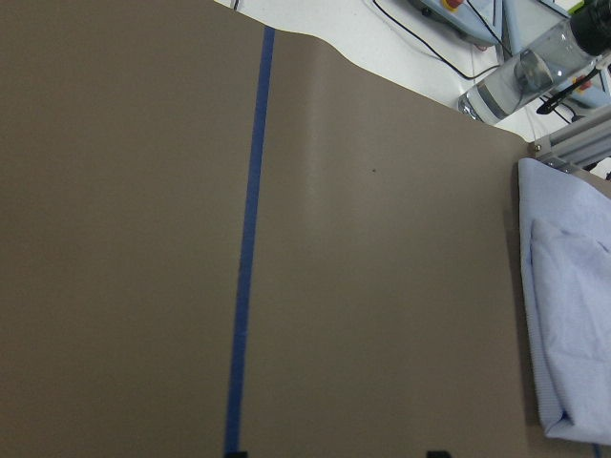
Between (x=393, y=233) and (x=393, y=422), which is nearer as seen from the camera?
(x=393, y=422)

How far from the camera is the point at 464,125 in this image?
51.9 cm

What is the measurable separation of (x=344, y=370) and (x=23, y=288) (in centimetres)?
22.6

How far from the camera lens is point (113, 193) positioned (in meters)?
0.301

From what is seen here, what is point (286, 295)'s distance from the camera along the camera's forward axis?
1.121 feet

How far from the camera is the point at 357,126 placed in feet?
1.424

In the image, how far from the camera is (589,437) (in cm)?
44.5

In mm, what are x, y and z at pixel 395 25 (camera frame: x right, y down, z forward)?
(138, -318, 684)

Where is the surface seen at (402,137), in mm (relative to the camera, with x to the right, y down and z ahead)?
(100, -97, 460)

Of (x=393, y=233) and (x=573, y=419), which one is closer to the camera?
(x=393, y=233)

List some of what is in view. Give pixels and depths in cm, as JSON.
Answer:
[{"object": "shirt", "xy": [573, 316], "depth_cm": 50.6}]

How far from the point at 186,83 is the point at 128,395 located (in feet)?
0.770

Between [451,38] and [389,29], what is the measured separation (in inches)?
5.54

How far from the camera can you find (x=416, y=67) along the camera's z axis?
2.230 feet

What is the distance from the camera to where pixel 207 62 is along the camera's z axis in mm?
370

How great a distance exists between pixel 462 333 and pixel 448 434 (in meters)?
0.091

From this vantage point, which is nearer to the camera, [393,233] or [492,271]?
[393,233]

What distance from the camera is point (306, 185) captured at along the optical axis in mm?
382
